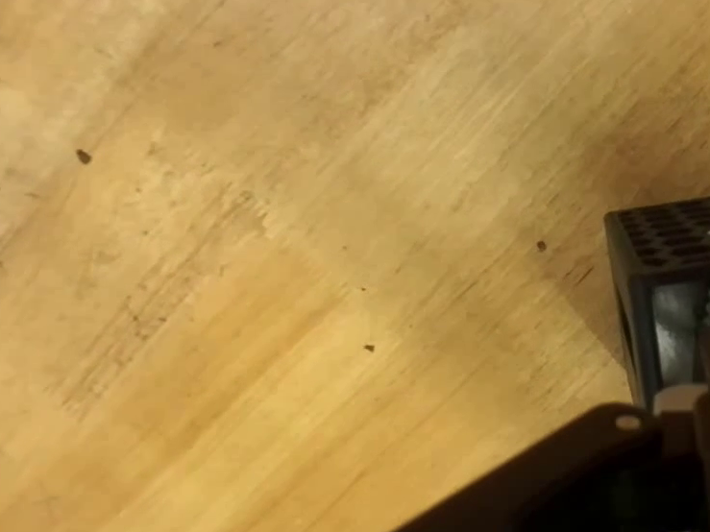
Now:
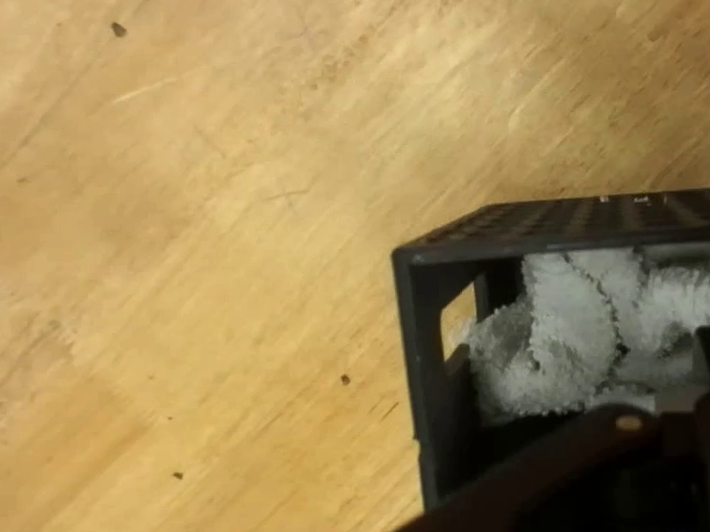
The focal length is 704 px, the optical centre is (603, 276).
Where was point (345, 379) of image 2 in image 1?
[541, 245]
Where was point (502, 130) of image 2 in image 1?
out of view
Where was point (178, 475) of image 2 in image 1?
[369, 348]
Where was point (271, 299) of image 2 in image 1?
[470, 165]
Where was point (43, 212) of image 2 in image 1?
[239, 77]
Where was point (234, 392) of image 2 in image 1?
[430, 261]
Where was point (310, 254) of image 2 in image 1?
[511, 119]
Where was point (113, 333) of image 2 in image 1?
[308, 203]
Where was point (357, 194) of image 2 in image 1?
[561, 56]
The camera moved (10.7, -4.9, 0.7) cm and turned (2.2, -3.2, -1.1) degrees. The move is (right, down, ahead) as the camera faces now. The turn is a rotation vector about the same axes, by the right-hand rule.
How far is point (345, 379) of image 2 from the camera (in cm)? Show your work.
In image 1: (541, 245)
Lens distortion: small
With the camera's turn undone = (541, 245) rotated by (-2.2, 3.2, 1.1) degrees = (581, 271)
Disparity in x = 581 - 345 = 236 px
Pixels from centre = 581 - 603 = -22 px
Depth = (focal length * move right - pixels from centre * move ahead) / disparity = (704 * 10.7 - (-22) * 0.7) / 236 = (7532.8 - (-15.4)) / 236 = 7548.2 / 236 = 32.0 cm
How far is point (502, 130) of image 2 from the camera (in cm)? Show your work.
In image 1: out of view, so can't triangulate
Depth by eye: about 29.8 cm
